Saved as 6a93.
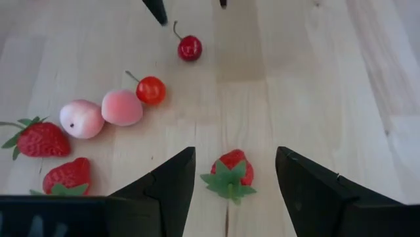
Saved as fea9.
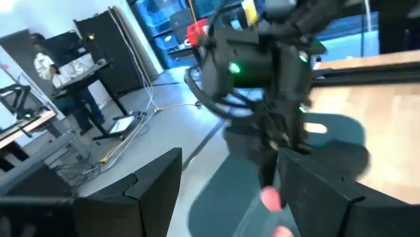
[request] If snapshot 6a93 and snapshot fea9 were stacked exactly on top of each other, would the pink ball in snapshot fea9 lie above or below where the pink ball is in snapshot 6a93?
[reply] below
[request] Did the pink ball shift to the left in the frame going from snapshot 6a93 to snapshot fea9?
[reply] no
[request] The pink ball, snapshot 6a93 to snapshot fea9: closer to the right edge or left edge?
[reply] right edge
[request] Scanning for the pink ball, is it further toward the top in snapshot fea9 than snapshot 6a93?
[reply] no
